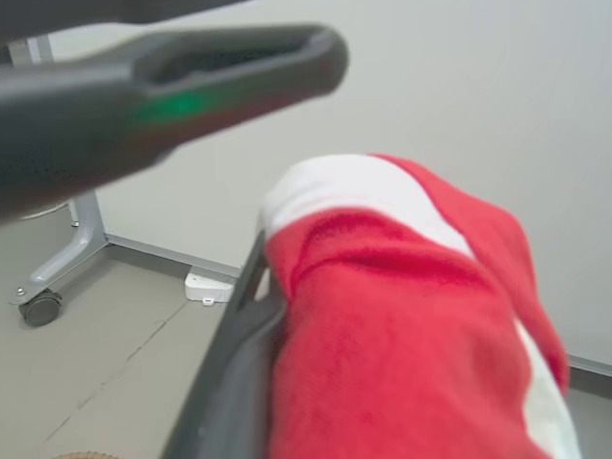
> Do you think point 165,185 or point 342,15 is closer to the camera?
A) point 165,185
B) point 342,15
B)
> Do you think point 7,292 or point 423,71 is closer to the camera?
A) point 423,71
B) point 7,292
A)
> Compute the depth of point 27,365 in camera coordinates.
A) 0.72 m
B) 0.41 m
A)
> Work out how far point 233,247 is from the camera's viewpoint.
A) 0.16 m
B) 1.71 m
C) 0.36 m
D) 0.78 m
D)
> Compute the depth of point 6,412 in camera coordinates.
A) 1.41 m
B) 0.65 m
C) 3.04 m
B)
